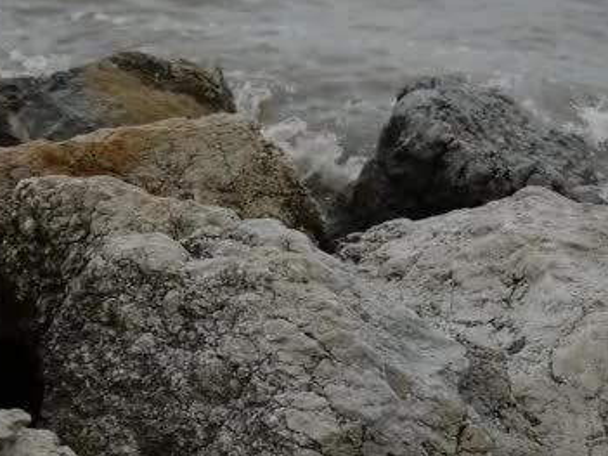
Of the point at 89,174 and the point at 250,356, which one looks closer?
the point at 250,356

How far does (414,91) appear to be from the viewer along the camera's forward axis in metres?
8.15

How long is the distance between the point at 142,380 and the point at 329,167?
647cm

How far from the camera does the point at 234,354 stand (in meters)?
4.12

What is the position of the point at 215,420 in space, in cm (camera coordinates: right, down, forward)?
(-29, 64, 401)

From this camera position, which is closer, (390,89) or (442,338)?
(442,338)

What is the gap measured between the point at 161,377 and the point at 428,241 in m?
1.86

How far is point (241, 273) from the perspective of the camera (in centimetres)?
438

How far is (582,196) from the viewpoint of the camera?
714cm

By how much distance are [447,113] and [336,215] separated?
1.04 m

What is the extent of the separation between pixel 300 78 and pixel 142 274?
853cm

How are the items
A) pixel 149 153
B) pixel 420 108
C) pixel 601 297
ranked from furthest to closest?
1. pixel 420 108
2. pixel 149 153
3. pixel 601 297

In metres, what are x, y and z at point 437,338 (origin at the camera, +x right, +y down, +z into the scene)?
(0.50, 0.41, 4.50)

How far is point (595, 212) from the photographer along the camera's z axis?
583 cm

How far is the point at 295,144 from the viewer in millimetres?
11027

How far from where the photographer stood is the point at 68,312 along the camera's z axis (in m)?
4.54

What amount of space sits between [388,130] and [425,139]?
460 mm

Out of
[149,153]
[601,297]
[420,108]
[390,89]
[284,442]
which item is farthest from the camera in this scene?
[390,89]

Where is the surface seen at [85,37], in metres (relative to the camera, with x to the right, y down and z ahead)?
(-2.52, -2.20, 13.94)

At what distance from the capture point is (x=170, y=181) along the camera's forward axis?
18.8 feet

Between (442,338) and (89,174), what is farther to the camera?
(89,174)

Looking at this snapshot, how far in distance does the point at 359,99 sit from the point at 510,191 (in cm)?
554

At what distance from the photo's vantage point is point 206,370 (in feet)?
13.5
